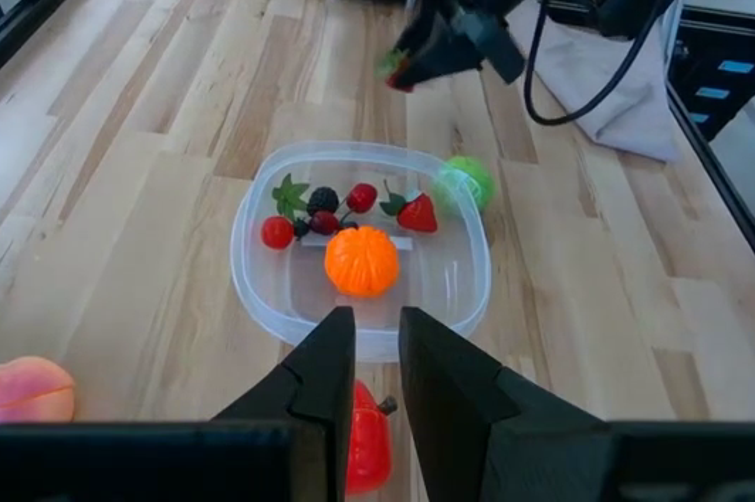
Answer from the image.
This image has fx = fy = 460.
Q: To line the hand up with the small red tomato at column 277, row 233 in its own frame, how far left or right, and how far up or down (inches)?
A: The gripper should go 2.3 inches left and 1.9 inches down.
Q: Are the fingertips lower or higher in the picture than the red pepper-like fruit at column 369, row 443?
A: The fingertips are higher in the picture.
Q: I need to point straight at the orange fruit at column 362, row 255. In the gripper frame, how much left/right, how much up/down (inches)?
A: The alignment correction needed for the orange fruit at column 362, row 255 in the gripper's own frame is 0.1 inches right and 2.1 inches down.
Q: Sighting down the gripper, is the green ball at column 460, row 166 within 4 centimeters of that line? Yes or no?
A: No
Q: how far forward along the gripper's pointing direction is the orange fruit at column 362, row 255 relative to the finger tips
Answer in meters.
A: Around 0.196 meters forward.
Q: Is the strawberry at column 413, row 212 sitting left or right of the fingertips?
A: I'd say right.
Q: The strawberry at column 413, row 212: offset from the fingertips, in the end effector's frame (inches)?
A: The fingertips will meet the strawberry at column 413, row 212 after a gripper-frame move of 1.7 inches right, 1.5 inches down and 9.9 inches forward.
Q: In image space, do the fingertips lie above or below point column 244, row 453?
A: The fingertips appear above point column 244, row 453 in the image.
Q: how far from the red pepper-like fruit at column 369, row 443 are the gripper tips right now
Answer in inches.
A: About 6.1 inches straight-line.
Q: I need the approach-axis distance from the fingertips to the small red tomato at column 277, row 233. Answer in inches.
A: It's 9.1 inches.
